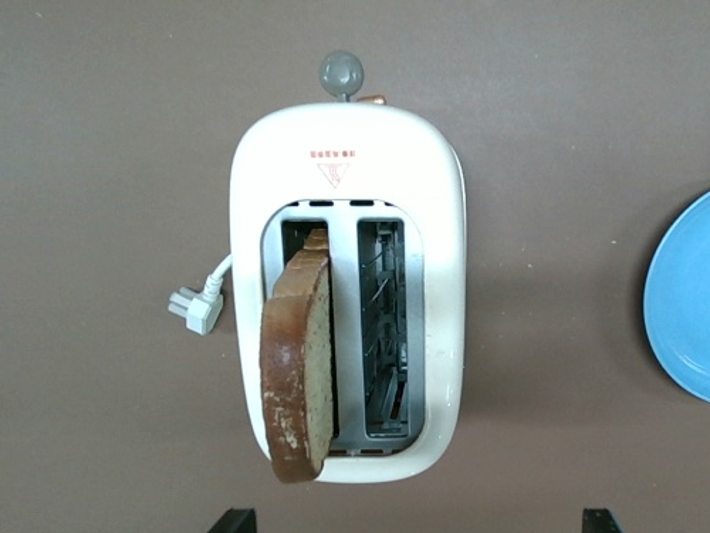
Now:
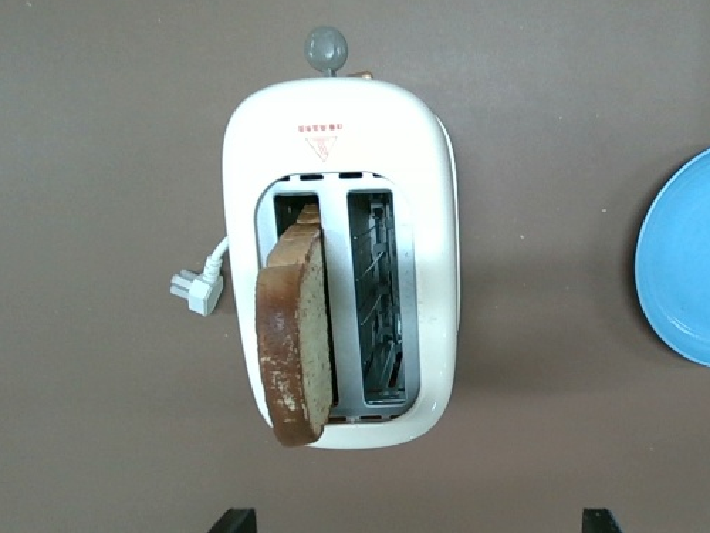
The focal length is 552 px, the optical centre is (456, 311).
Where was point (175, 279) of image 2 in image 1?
[174, 297]
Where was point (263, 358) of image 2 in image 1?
[266, 394]
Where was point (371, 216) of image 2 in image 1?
[378, 241]
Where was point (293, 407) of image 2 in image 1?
[295, 444]
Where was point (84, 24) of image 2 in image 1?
[94, 37]
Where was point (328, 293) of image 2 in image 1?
[333, 322]
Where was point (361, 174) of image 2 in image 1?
[372, 202]
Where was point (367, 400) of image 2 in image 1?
[368, 432]
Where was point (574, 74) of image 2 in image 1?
[588, 105]
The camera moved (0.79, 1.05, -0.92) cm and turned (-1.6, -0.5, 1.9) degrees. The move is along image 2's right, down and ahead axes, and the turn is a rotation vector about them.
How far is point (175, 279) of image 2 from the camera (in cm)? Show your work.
In image 1: (174, 297)
Lens distortion: small
Corrected for the turn = (174, 297) rotated by (1.6, 0.5, -1.9) degrees = (179, 291)
Parallax in y = 291 - 279 = 12 px
Pixels from centre = 291 - 311 = -20 px
Depth = (focal length * move down - pixels from centre * move ahead) / parallax = (552 * 1.05 - (-20) * (-0.92)) / 12 = (579.6 - 18.4) / 12 = 561.2 / 12 = 46.8 cm
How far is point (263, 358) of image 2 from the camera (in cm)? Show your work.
In image 1: (266, 394)
Lens distortion: small
Corrected for the turn = (266, 394) rotated by (1.6, 0.5, -1.9) degrees = (275, 384)
Parallax in y = 384 - 358 = 26 px
Pixels from centre = 384 - 311 = 73 px
Depth = (focal length * move down - pixels from centre * move ahead) / parallax = (552 * 1.05 - 73 * (-0.92)) / 26 = (579.6 - (-67.16)) / 26 = 646.76 / 26 = 24.9 cm
